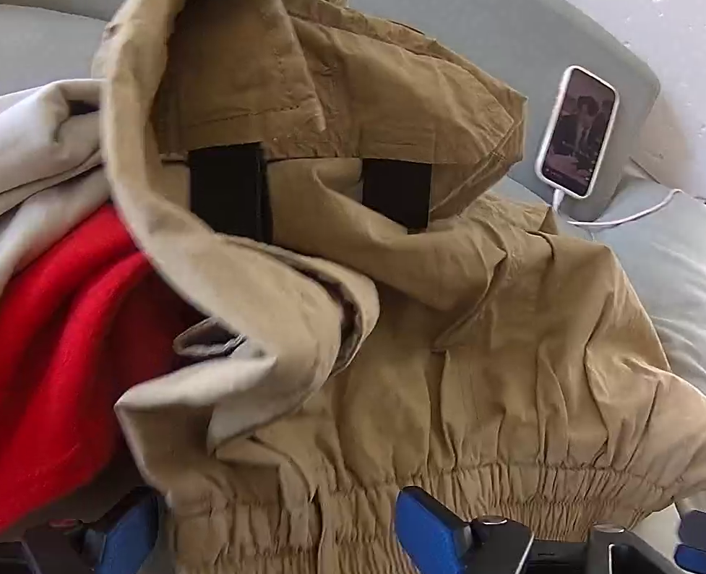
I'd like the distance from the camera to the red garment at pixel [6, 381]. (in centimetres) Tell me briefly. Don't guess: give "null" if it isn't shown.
The red garment at pixel [6, 381] sits about 11.2 cm away.
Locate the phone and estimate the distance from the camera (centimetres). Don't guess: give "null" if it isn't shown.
[579, 131], 61.8 cm
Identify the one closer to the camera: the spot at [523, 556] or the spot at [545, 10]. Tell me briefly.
It's the spot at [523, 556].
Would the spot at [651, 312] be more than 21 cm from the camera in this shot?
Yes
